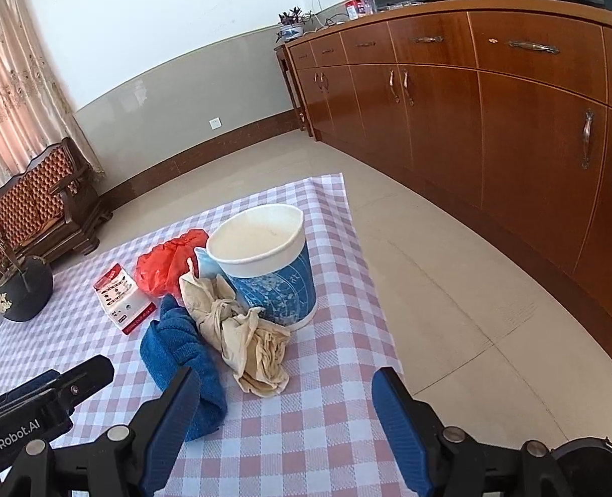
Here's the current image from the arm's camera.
Find a wooden bench and give the pixel. It may not be in the frame, in which case answer 'absent'.
(30, 206)
Estimate depth: the surface at (371, 109).
Around 127.3 cm.
From the camera's point of view, is the beige rag or the surface at (340, 168) farther away? It may not be in the frame, in which case answer 'absent'.
The surface at (340, 168).
